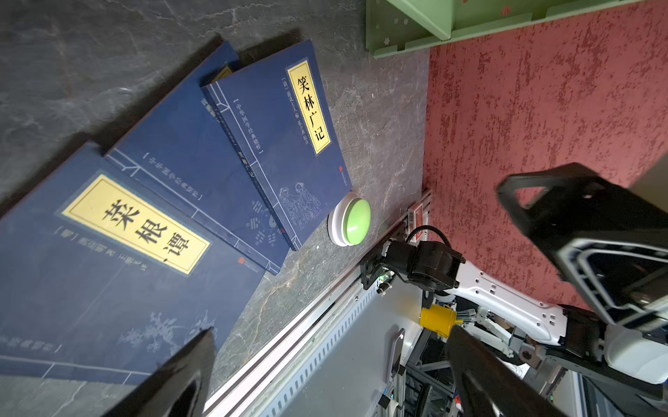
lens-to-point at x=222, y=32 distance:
8.1 inches
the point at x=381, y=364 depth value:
26.1 inches
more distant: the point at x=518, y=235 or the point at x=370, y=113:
the point at x=518, y=235
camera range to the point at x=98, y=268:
6.1 inches
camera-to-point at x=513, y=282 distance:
27.2 inches
